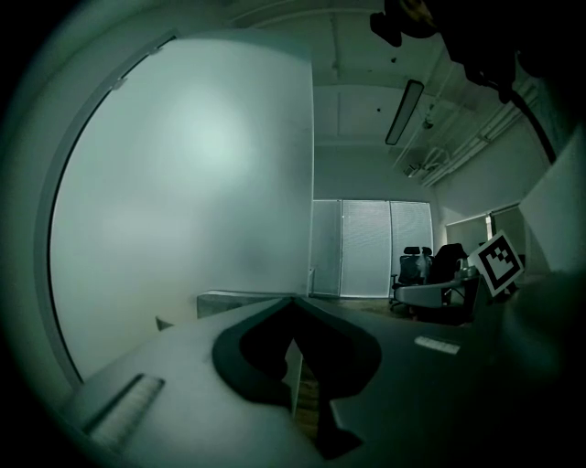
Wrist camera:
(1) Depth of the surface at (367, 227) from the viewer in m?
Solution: ~2.88 m
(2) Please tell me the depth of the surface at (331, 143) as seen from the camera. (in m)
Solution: ~3.02 m
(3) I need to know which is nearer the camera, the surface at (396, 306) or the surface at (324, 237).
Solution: The surface at (396, 306)
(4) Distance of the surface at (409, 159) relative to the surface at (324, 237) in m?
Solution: ~3.12 m
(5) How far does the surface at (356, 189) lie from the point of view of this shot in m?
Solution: ~3.00 m
